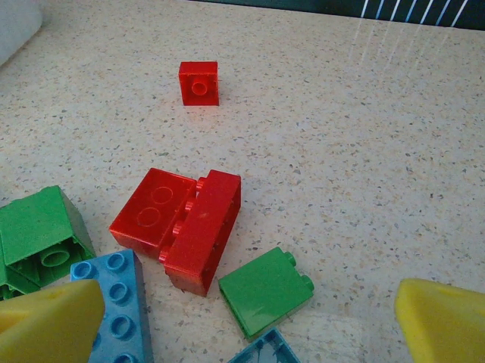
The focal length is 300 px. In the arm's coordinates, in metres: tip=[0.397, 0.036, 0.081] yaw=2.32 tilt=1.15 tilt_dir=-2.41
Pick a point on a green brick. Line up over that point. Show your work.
Green brick: at (267, 289)
Going straight down, the gripper lands at: (243, 339)
Gap right in the image ≈ 0.012 m
Gap up in the image ≈ 0.023 m
Image right, in the arm's axes = (cos(yaw), sin(yaw)) = (cos(2.32), sin(2.32)) = (-0.681, 0.732)
Image up, in the arm's axes = (-sin(yaw), cos(yaw)) = (-0.732, -0.681)
Move = gap right × image right + gap up × image up = 0.012 × (-0.681, 0.732) + 0.023 × (-0.732, -0.681) = (-0.025, -0.007) m
New position = tip + move = (0.397, 0.036) + (-0.025, -0.007) = (0.372, 0.029) m
Length of the move = √((-0.025)² + (-0.007)²) = 0.026 m
Lined up before moving (within 0.02 m)? 0.026 ≥ 0.02, so no
